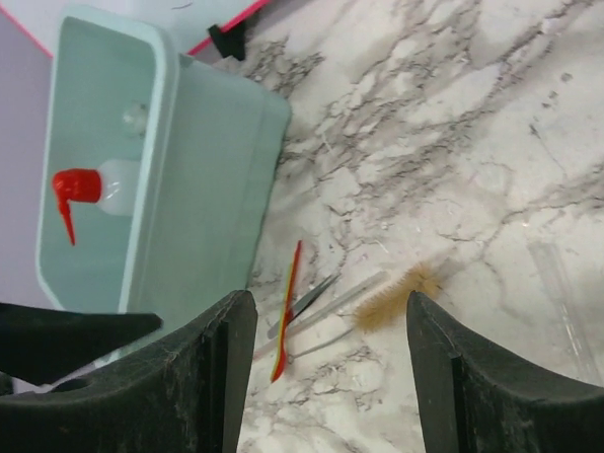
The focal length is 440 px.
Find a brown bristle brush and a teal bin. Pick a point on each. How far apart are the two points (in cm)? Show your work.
Brown bristle brush: at (382, 308), depth: about 36.7 cm
Teal bin: at (158, 260), depth: about 35.4 cm
Offset in the image plane: about 18.6 cm
Depth offset = 36.7 - 35.4 = 1.3 cm
Straight-line distance = sqrt(offset in the image plane^2 + depth offset^2) = sqrt(18.6^2 + 1.3^2) = 18.6 cm
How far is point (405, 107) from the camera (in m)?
0.343
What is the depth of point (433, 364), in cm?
10.3
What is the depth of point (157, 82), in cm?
29.7
